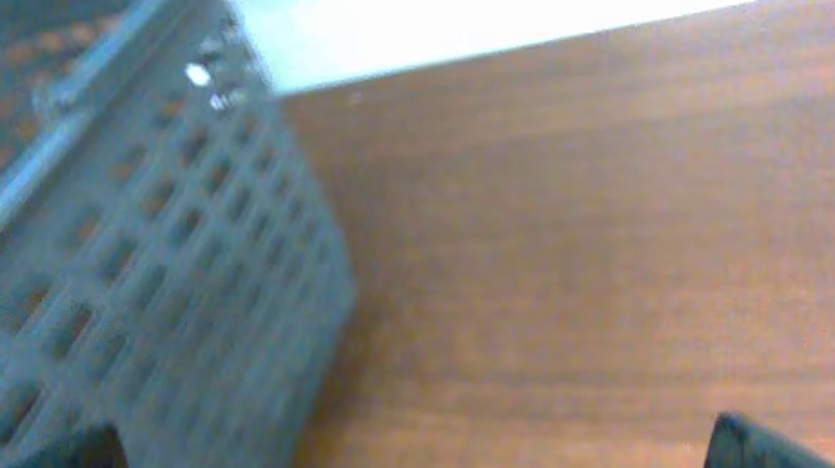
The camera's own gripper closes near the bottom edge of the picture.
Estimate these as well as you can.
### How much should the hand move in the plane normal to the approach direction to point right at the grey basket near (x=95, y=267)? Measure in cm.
left by 13.2 / down by 4.1

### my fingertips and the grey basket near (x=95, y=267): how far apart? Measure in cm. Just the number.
19.6

